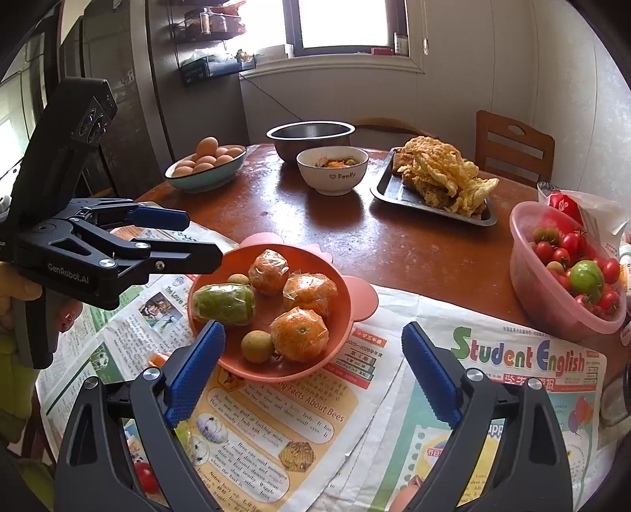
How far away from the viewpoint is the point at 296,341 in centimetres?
15.8

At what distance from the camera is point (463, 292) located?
220mm

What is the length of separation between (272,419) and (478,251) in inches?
11.79

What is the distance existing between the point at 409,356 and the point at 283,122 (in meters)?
1.28

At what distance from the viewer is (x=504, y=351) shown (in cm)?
15.5

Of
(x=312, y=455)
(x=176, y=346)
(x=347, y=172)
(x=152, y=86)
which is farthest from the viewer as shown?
(x=152, y=86)

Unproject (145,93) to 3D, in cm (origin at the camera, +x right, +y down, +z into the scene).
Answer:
(-56.7, -56.6, 52.5)

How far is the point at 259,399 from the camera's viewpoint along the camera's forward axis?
16.0 centimetres

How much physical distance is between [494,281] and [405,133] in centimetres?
100.2

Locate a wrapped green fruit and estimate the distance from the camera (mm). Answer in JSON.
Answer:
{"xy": [224, 304], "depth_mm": 179}

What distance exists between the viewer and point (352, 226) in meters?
0.32

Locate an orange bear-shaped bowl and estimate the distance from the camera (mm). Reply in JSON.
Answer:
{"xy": [339, 327], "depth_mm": 183}

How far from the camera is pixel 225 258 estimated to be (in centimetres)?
24.6

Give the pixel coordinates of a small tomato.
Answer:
[146, 477]

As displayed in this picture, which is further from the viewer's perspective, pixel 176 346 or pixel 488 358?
pixel 176 346

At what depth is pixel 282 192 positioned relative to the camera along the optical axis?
1.324 feet

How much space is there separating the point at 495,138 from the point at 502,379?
1.03 meters

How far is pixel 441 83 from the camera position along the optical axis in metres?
0.77

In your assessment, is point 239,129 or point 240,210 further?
point 239,129

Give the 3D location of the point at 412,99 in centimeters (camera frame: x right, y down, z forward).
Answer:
(46.4, -74.6, 87.0)
